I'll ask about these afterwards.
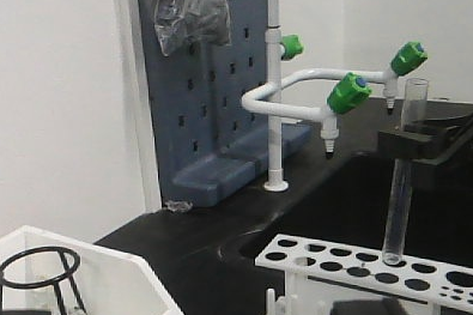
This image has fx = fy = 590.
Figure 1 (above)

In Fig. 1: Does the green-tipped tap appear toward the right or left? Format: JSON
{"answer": "right"}

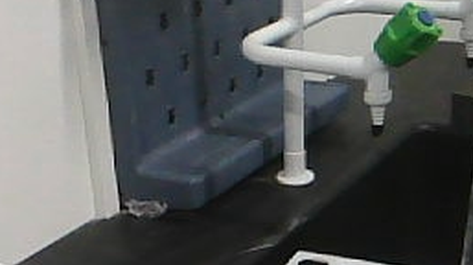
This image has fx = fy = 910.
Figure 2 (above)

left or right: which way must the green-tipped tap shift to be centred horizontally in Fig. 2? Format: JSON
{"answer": "left"}

